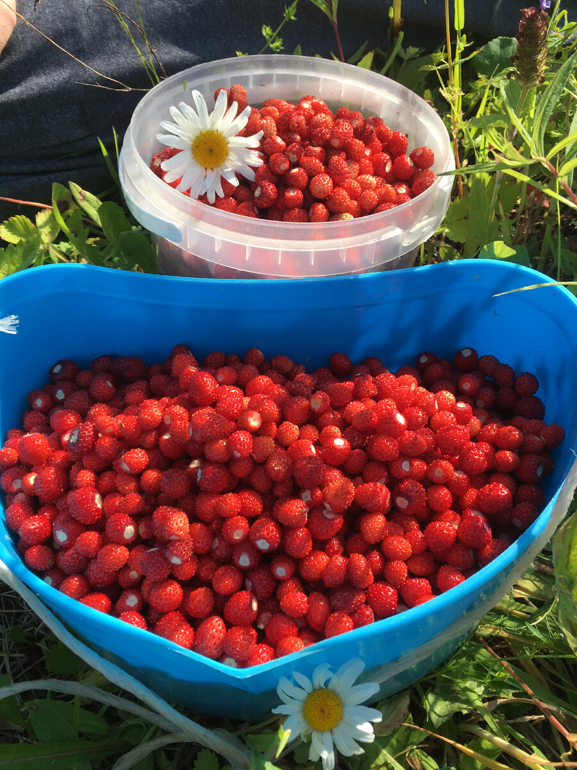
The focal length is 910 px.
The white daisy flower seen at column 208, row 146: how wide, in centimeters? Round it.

Maybe 5 centimeters.

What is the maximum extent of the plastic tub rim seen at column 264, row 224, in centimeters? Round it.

Estimated 13 centimeters.

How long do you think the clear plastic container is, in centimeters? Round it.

13 centimeters or so.

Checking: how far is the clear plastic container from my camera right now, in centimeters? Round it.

I'd estimate 35 centimeters.

